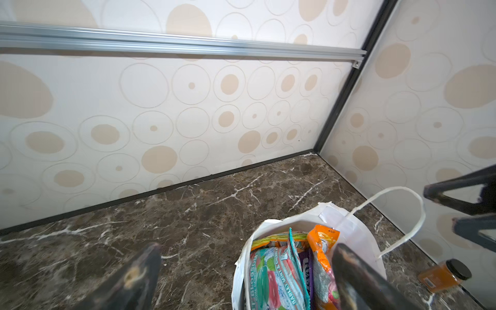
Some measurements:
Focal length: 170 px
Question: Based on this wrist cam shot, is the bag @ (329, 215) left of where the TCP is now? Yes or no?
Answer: No

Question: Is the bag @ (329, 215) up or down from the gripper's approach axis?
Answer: Down

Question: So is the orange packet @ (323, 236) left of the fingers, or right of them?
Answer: Right

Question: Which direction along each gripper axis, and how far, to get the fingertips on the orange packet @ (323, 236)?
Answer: 5.2 inches right, then 6.1 inches down, then 5.4 inches forward

